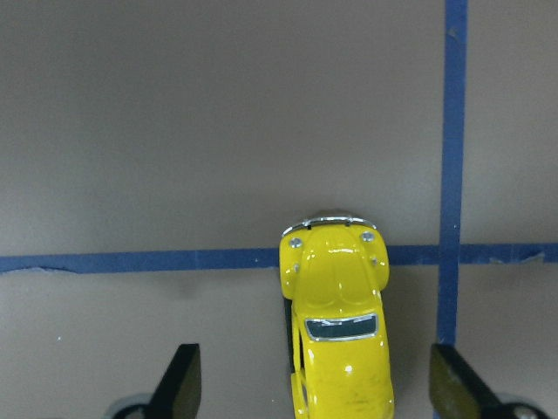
What direction, left or right, puts the gripper in line with the car located at (341, 340)?
right
Let me know the depth of the car located at (341, 340). A rough figure will do.
roughly 159 mm
